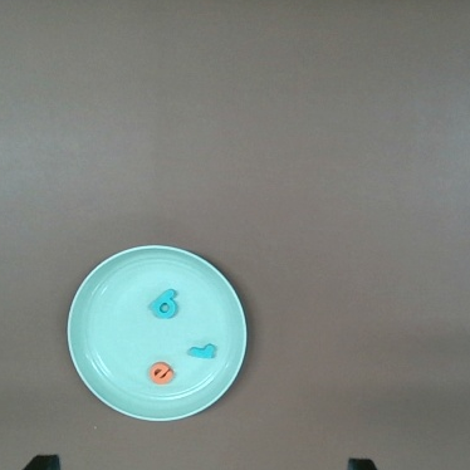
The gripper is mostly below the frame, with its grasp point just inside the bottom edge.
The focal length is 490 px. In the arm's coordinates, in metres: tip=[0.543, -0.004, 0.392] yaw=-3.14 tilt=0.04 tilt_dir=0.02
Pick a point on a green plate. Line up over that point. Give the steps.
Green plate: pixel (155, 306)
Spot straight below the gripper: (239, 307)
Error right in the picture ≈ -0.095 m
Error up in the picture ≈ 0.000 m
Picture right, in the arm's axes = (cos(yaw), sin(yaw)) = (cos(-3.14), sin(-3.14)) = (-1.000, -0.002)
Picture up, in the arm's axes = (-sin(yaw), cos(yaw)) = (0.002, -1.000)
Move = error right × picture right + error up × picture up = -0.095 × (-1.000, -0.002) + 0.000 × (0.002, -1.000) = (0.095, 0.000) m
Target = tip + move = (0.543, -0.004) + (0.095, 0.000) = (0.638, -0.004) m
Length of the move = √(0.095² + 0.000²) = 0.095 m
Already lined up (within 0.02 m)? 0.095 ≥ 0.02, so no
